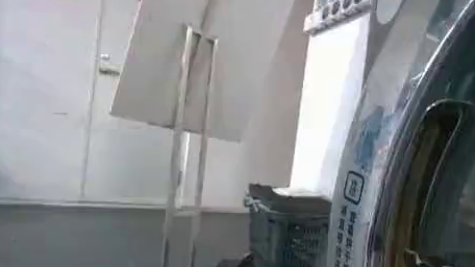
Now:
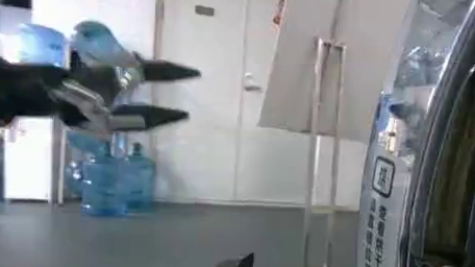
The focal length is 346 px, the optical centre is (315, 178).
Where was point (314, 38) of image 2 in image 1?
[182, 25]
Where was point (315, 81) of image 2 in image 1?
[181, 73]
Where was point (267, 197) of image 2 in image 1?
[124, 197]
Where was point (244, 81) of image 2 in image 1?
[98, 63]
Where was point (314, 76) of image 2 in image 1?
[180, 67]
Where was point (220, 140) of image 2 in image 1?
[63, 129]
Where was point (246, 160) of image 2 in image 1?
[98, 154]
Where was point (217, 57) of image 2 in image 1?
[62, 30]
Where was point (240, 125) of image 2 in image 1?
[91, 113]
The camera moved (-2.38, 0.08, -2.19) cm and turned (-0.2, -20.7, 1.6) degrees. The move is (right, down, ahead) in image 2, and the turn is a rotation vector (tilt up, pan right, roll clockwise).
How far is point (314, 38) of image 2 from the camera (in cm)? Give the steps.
Match in image 1: (182, 25)
Lens distortion: small
With the camera's turn undone = (182, 25) rotated by (0.2, 20.7, -1.6) degrees = (309, 36)
Shift in x = 309 - 314 = -5 px, too small to triangulate
Depth: about 138.5 cm
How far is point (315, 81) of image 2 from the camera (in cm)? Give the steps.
Match in image 1: (181, 73)
Lens distortion: small
With the camera's turn undone = (181, 73) rotated by (0.2, 20.7, -1.6) degrees = (309, 81)
Shift in x = 309 - 315 = -6 px, too small to triangulate
Depth: about 141.0 cm
